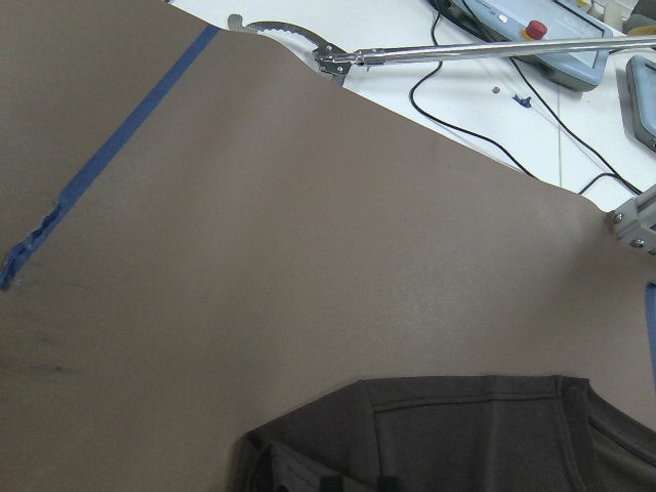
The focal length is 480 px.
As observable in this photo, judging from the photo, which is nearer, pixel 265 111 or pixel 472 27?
pixel 265 111

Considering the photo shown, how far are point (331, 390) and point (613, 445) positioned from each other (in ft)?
0.603

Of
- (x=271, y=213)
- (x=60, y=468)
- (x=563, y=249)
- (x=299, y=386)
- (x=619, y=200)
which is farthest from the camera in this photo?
(x=619, y=200)

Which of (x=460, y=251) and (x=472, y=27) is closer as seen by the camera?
(x=460, y=251)

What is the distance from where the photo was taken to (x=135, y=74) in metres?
0.326

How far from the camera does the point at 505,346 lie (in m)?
0.305

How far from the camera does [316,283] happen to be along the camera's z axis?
28.5 cm

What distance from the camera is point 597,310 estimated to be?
0.348m

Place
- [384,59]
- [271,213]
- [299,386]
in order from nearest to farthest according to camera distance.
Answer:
1. [299,386]
2. [271,213]
3. [384,59]

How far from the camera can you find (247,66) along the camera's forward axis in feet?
1.201

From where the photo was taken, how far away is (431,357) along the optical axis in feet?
0.931

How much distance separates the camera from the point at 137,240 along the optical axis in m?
0.263

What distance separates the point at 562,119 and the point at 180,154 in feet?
1.900

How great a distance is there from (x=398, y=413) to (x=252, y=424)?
79 millimetres

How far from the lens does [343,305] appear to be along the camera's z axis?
283mm

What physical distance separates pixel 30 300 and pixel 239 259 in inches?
4.15

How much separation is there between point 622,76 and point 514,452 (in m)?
0.795

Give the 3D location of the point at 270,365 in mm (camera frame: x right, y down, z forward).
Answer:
(-31, 61, 250)

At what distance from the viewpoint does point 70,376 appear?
218mm

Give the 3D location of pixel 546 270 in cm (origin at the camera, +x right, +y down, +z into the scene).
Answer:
(16.2, 1.6, 35.3)

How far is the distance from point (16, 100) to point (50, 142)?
38 mm

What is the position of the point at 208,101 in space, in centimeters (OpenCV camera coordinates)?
(-8.4, -10.3, 33.4)
